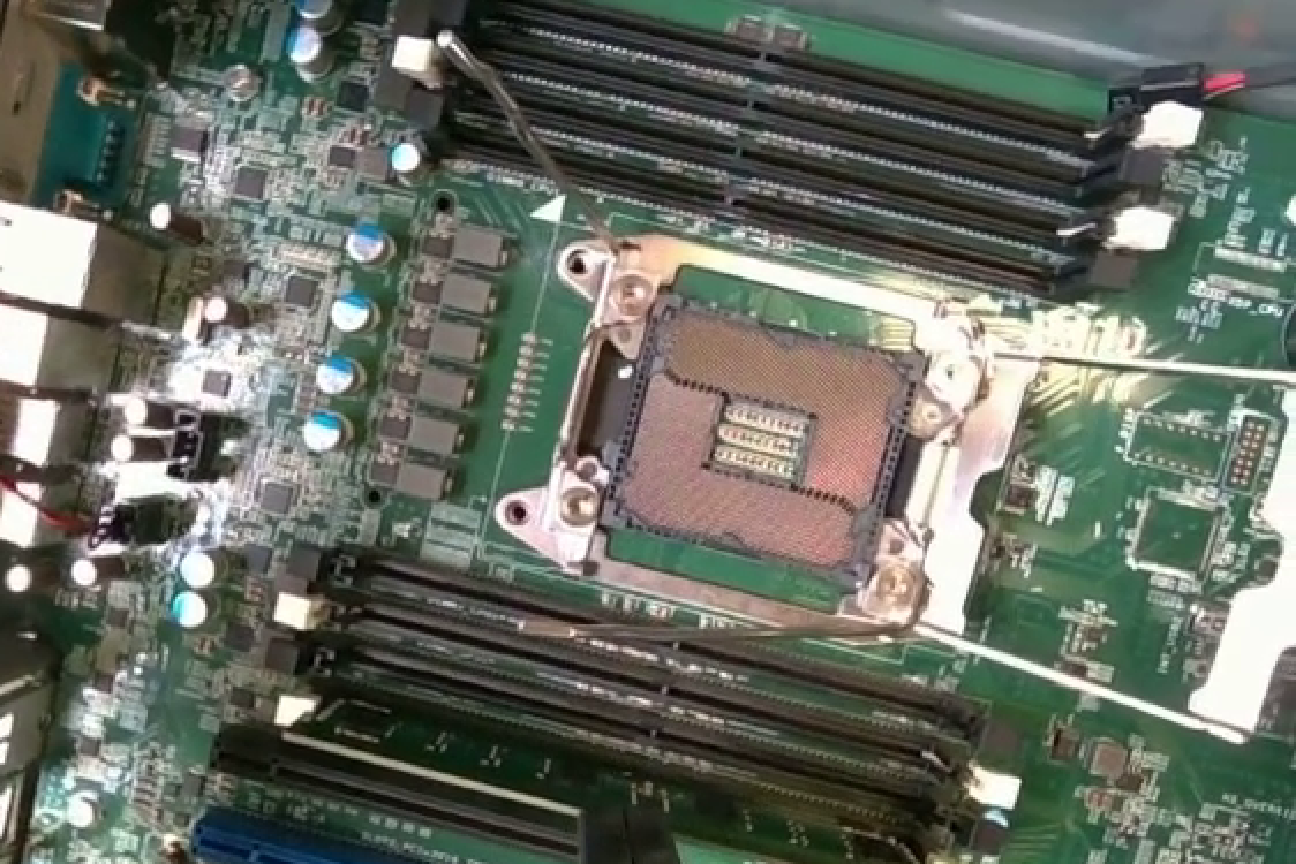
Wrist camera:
Prompt: In the real world, how wide is the CPU socket at (739, 436)?
Response: Around 85 mm.

Prompt: Give me the depth of the CPU socket at (739, 436).
Response: Around 198 mm.

